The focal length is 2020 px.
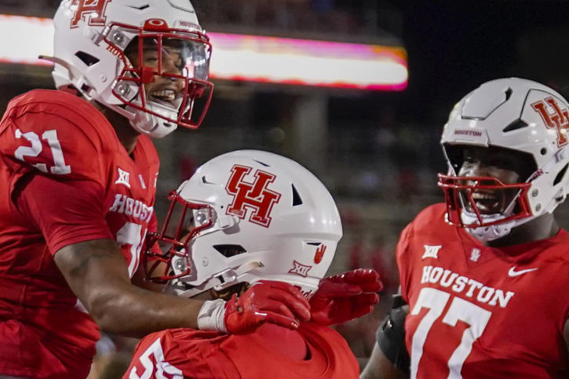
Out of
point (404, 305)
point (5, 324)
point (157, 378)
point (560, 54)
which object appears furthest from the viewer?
point (560, 54)

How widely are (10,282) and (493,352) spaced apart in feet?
4.37

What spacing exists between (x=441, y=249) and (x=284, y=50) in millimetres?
28203

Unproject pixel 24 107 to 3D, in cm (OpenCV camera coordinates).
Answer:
(-67, -21, 518)

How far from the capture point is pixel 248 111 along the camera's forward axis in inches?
1526

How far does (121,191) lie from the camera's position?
5321mm

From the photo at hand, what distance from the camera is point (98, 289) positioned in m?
4.68

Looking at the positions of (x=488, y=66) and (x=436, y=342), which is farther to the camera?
(x=488, y=66)

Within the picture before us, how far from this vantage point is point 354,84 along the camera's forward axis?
36030 millimetres

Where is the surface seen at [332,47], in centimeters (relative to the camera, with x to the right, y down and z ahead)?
(84, -249, 3538)

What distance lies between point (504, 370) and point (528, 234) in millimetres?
563

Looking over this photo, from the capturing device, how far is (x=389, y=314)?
6.60 m

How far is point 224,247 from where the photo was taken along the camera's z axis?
488cm

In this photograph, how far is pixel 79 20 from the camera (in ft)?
18.9

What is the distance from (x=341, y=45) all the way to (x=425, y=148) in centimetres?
245

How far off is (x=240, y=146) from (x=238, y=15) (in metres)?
2.24

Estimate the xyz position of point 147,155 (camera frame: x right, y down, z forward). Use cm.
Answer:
(-41, -10, 606)

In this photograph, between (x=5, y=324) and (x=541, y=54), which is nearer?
(x=5, y=324)

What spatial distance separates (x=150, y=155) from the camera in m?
6.11

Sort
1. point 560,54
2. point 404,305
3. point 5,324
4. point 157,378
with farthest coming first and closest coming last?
1. point 560,54
2. point 404,305
3. point 5,324
4. point 157,378

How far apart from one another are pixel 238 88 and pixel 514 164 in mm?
30071

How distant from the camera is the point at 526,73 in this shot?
38.2 m

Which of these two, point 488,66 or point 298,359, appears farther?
point 488,66
